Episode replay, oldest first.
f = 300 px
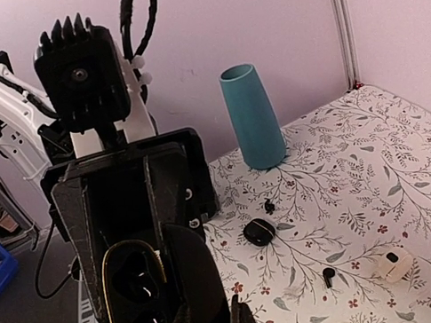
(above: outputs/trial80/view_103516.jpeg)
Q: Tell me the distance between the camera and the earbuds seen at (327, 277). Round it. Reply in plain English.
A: The earbuds seen at (327, 277) lie at roughly 0.39 meters from the camera.
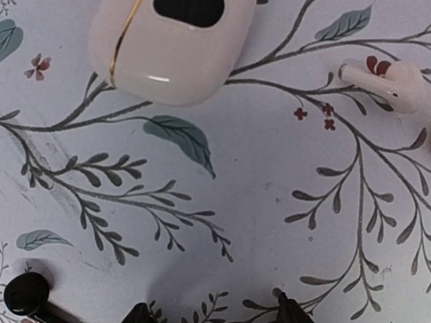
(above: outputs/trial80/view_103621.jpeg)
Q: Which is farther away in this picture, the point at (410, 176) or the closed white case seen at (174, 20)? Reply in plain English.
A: Comparing the closed white case seen at (174, 20) and the point at (410, 176), the more distant object is the point at (410, 176).
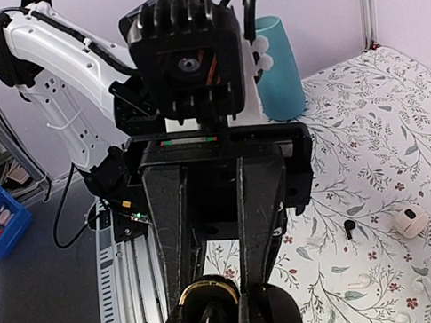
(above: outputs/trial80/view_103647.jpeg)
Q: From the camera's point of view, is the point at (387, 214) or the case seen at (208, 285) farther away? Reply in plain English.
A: Of the case seen at (208, 285) and the point at (387, 214), the one sitting further away is the point at (387, 214).
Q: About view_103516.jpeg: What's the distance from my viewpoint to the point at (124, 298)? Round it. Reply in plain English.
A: Along the camera's viewing axis, the point at (124, 298) is 0.09 meters out.
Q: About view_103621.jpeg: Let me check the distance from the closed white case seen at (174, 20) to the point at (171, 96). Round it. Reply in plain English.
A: From the closed white case seen at (174, 20) to the point at (171, 96) it is 0.02 meters.
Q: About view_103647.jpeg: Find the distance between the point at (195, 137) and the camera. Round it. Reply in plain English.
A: In camera coordinates, the point at (195, 137) has a depth of 0.15 meters.
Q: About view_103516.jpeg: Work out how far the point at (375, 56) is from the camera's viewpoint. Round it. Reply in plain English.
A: The estimated depth of the point at (375, 56) from the camera is 0.69 meters.
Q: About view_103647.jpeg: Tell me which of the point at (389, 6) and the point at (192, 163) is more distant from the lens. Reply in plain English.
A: Between the point at (389, 6) and the point at (192, 163), the object deeper in the scene is the point at (389, 6).
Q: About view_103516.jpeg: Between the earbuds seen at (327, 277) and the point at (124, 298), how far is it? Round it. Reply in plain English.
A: From the point at (124, 298) to the earbuds seen at (327, 277) it is 0.38 meters.
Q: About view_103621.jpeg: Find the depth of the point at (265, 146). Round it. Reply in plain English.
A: The image puts the point at (265, 146) at a depth of 0.10 meters.
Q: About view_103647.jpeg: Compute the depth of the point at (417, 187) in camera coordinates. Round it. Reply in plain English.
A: Measured from the camera, the point at (417, 187) is 0.43 meters away.
